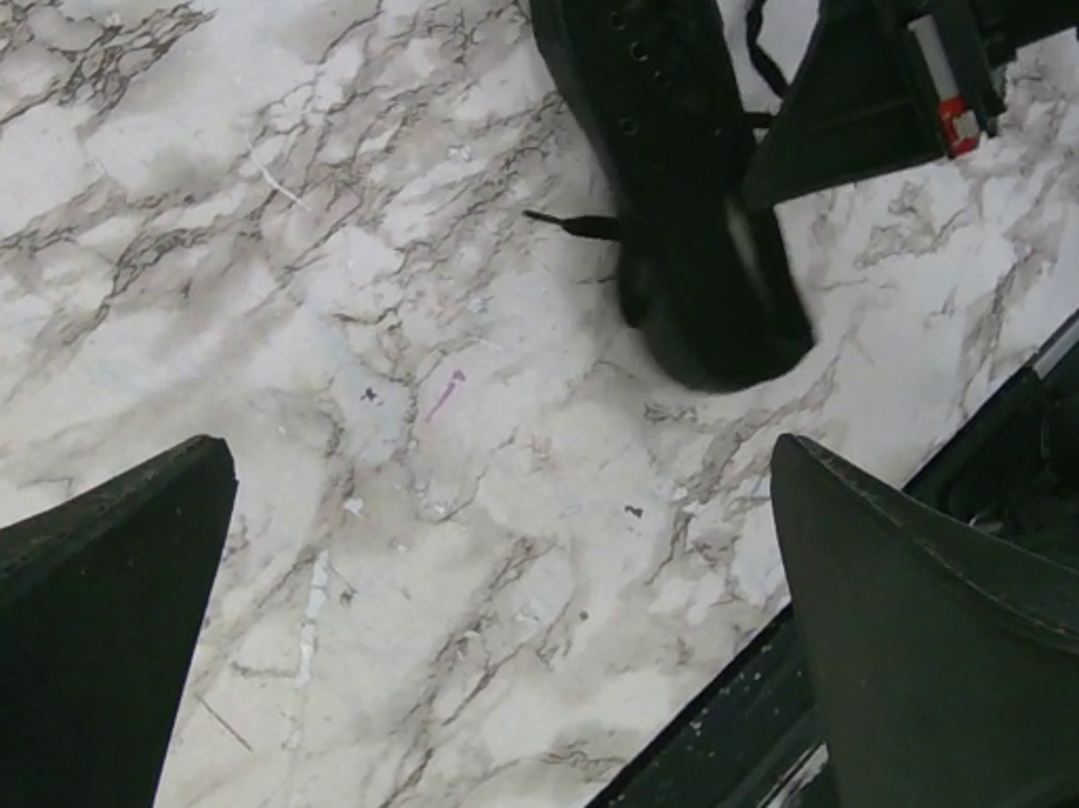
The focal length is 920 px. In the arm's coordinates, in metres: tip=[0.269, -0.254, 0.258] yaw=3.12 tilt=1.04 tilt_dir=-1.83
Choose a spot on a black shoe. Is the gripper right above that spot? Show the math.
Black shoe: pixel (629, 26)
Where the gripper would land: (293, 455)
Offset right in the picture ≈ 0.134 m
Offset up in the picture ≈ 0.190 m
Picture right, in the arm's axes = (cos(yaw), sin(yaw)) = (cos(3.12), sin(3.12)) = (-1.000, 0.022)
Picture up, in the arm's axes = (-sin(yaw), cos(yaw)) = (-0.022, -1.000)
Move = offset right × picture right + offset up × picture up = 0.134 × (-1.000, 0.022) + 0.190 × (-0.022, -1.000) = (-0.138, -0.187) m
New position = tip + move = (0.269, -0.254) + (-0.138, -0.187) = (0.131, -0.441) m
Length of the move = √((-0.138)² + (-0.187)²) = 0.232 m
Lined up (within 0.02 m)? 0.232 ≥ 0.02, so no
